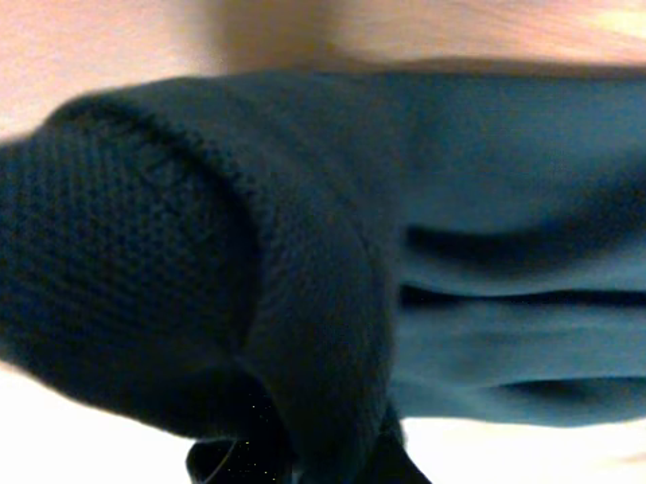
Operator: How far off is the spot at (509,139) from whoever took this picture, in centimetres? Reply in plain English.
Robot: Seen from the camera, the spot at (509,139) lies at a depth of 16.7 cm.
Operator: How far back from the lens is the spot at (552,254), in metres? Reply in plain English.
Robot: In this image, the depth of the spot at (552,254) is roughly 0.184 m.
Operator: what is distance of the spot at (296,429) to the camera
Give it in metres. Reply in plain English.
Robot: Measured from the camera, the spot at (296,429) is 0.081 m away.
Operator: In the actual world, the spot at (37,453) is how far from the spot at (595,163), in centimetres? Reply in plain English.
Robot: The spot at (37,453) and the spot at (595,163) sit about 27.3 cm from each other.
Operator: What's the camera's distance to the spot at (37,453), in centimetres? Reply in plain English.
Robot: Seen from the camera, the spot at (37,453) lies at a depth of 19.7 cm.
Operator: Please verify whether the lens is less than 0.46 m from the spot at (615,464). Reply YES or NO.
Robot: YES
